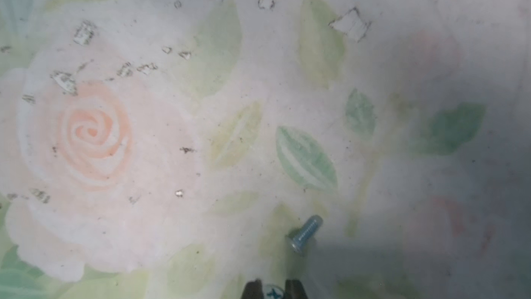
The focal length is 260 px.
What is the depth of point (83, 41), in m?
0.127
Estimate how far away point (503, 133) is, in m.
0.116
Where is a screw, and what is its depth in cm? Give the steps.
Pixel: (315, 221)
Opposite edges: (291, 247), (323, 221)
Size in pixels = sqrt((323 - 291)^2 + (247 - 221)^2) = 41 px
Physical size ≈ 1.9 cm
Depth = focal length * physical size / size in pixels = 260 * 1.9 / 41 = 12.0 cm
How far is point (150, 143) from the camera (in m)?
0.124
